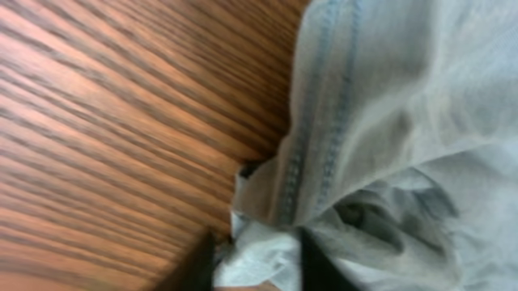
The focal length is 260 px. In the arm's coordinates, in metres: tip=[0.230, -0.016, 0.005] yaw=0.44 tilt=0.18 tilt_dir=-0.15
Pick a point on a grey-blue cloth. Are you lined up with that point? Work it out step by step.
Grey-blue cloth: pixel (380, 65)
Where the gripper would land: (257, 239)
Gap right in the image ~ 0.032 m
Gap up in the image ~ 0.061 m
Image right, in the arm's axes = (cos(yaw), sin(yaw)) = (cos(0.44), sin(0.44)) = (0.905, 0.426)
Image up, in the arm's axes = (-sin(yaw), cos(yaw)) = (-0.426, 0.905)
Move = gap right * image right + gap up * image up = 0.032 * (0.905, 0.426) + 0.061 * (-0.426, 0.905) = (0.003, 0.069) m
Target = tip + move = (0.230, -0.016) + (0.003, 0.069) = (0.233, 0.053) m
Length of the move = sqrt(0.003**2 + 0.069**2) = 0.069 m
Lined up (within 0.02 m)? 0.069 >= 0.02, so no
